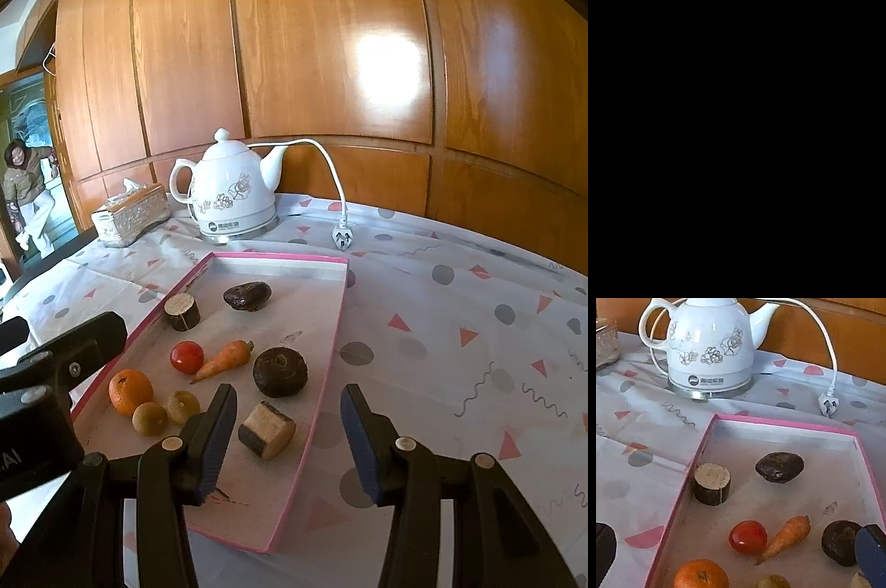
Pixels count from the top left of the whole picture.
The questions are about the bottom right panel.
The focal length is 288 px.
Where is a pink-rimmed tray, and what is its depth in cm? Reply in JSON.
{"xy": [784, 424], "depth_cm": 34.7}
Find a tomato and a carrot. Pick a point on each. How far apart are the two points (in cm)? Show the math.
Tomato: at (748, 536), depth ≈ 21.5 cm
Carrot: at (786, 536), depth ≈ 22.4 cm
Difference in the image plane ≈ 3.2 cm
Depth difference = 22.4 - 21.5 = 0.9 cm
Distance = √(difference in the image plane² + depth difference²) = √(3.2² + 0.9²) = 3.3 cm
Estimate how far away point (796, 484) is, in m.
0.30
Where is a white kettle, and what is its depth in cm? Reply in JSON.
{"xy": [708, 338], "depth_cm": 39.7}
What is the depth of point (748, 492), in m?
0.28
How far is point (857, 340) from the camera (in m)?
0.48
